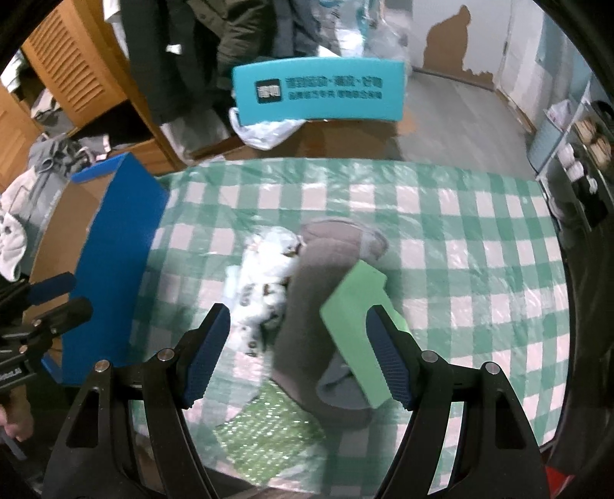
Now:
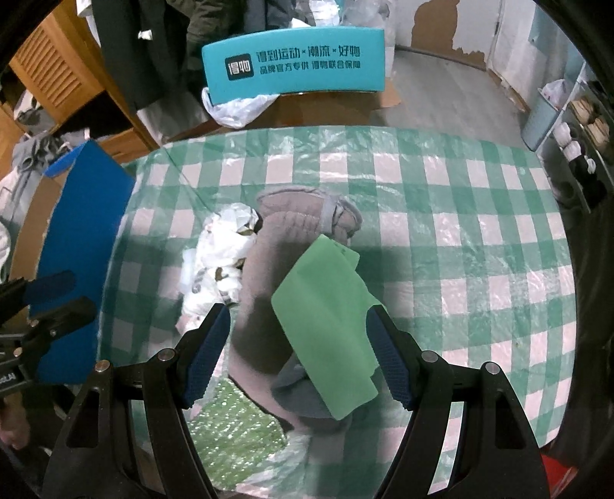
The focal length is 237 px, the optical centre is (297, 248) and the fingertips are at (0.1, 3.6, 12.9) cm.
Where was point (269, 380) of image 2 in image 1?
[311, 381]
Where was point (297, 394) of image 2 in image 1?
[340, 390]
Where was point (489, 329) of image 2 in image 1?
[491, 340]
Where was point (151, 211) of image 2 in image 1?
[190, 227]
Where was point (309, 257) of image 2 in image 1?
[351, 278]
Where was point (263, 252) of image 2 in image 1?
[309, 273]
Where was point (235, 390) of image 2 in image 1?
[277, 391]
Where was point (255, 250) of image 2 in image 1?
[300, 270]
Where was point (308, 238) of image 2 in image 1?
[348, 262]
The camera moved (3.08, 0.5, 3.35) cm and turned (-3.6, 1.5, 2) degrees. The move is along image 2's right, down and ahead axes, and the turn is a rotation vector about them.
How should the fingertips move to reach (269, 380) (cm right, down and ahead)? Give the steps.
Match in image 1: (311, 381)
Lens distortion: too large to triangulate
Depth by eye ~ 15.9 cm
Right of the camera ~ -2.1 cm
Down from the camera ~ 10.1 cm
Offset = (right, down, depth) - fingertips = (-2.1, 10.1, 15.9) - (0.1, 3.6, 12.9) = (-2.2, 6.5, 3.0) cm
Is that point where the fingertips would close? no
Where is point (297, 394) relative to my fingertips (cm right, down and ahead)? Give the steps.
Match in image 1: (340, 390)
Lens distortion: too large to triangulate
Depth by eye ~ 12.1 cm
Right of the camera ~ 0.0 cm
Down from the camera ~ 8.6 cm
Offset = (right, down, depth) - fingertips = (0.0, 8.6, 12.1) - (0.1, 3.6, 12.9) = (-0.1, 5.0, -0.8) cm
Is that point where the fingertips would close? no
